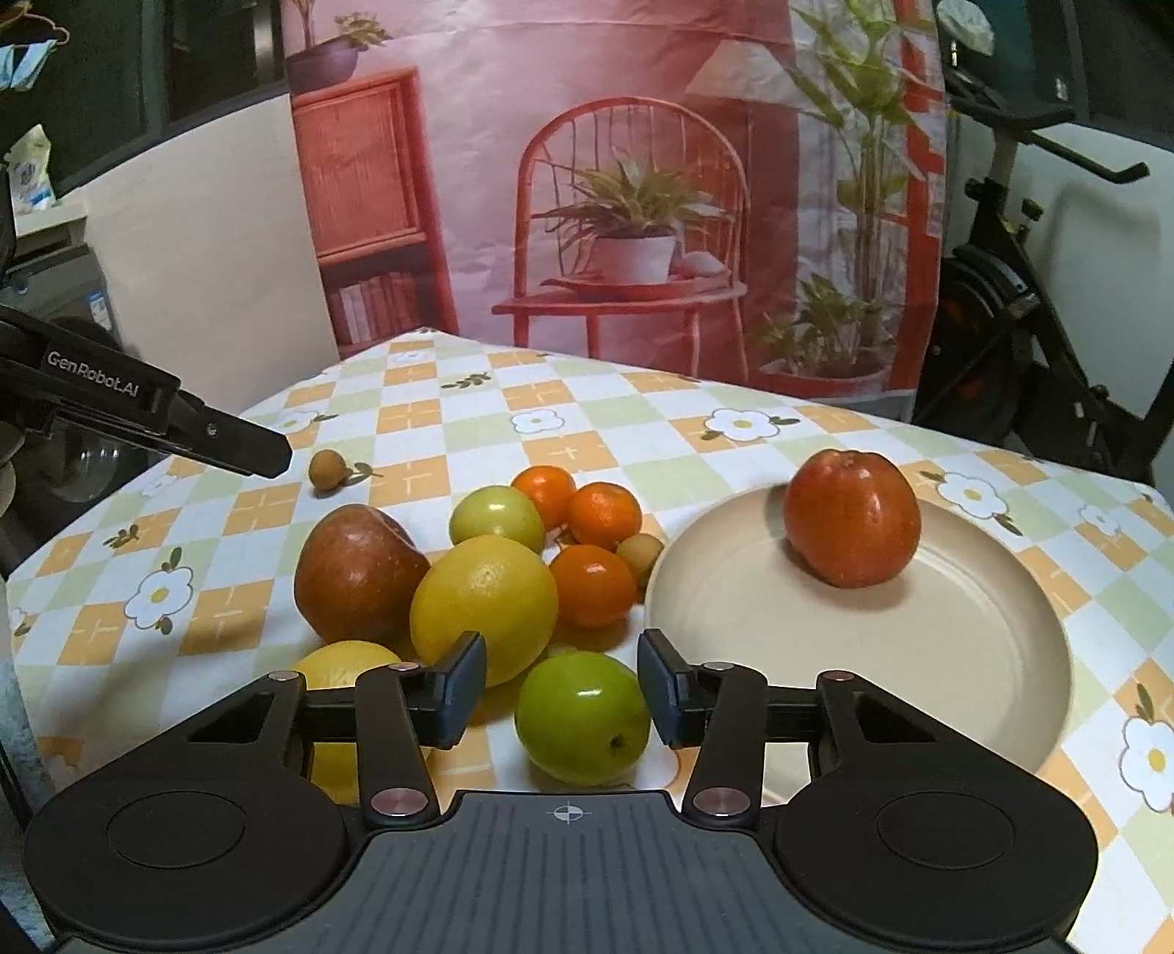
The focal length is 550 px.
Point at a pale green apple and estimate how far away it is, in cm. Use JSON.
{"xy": [497, 518], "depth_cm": 24.5}
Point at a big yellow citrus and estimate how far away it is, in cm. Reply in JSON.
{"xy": [485, 606], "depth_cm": 19.3}
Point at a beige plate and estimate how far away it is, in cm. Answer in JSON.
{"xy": [954, 661], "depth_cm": 18.8}
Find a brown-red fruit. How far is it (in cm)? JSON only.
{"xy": [360, 573], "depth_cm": 20.9}
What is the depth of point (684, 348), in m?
0.97
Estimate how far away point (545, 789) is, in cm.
17.6
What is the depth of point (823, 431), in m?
0.38
